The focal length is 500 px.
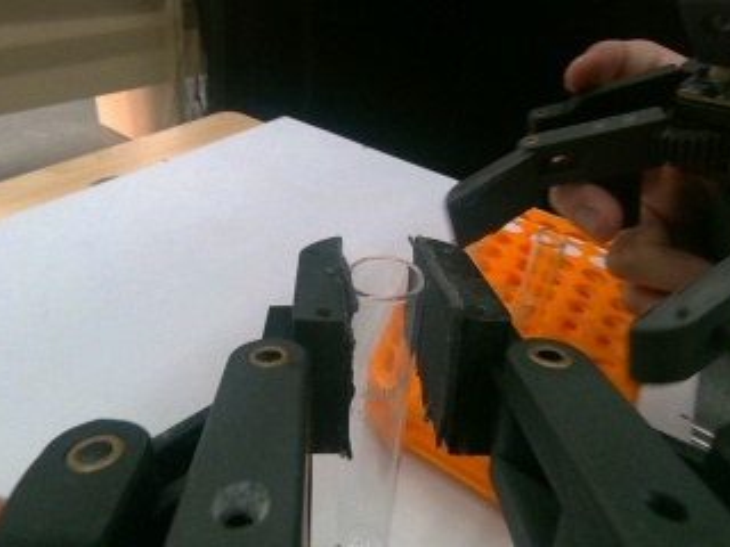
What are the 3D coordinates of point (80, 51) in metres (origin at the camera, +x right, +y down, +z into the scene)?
(-0.884, -0.694, 1.470)

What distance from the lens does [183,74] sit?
175.3cm

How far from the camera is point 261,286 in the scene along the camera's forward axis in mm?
365

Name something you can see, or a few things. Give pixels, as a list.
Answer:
- clear glass test tube [370,377]

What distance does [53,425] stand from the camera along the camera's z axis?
24.9cm

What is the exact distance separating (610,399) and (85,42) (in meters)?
1.824

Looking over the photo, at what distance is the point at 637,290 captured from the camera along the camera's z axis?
0.221 meters

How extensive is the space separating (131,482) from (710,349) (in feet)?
0.449

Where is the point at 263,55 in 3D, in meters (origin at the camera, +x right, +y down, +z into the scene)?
(-0.291, -0.623, 1.394)

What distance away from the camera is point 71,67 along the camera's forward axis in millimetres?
1474

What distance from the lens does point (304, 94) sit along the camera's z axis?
1.422m

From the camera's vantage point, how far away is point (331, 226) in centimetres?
44.4

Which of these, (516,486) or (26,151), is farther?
(26,151)

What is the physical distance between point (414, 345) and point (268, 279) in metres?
0.287

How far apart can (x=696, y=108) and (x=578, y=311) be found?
0.169 meters

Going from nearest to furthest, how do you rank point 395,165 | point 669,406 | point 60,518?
point 60,518 < point 669,406 < point 395,165

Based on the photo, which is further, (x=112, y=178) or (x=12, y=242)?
(x=112, y=178)

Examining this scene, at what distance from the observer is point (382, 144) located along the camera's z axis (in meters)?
1.312
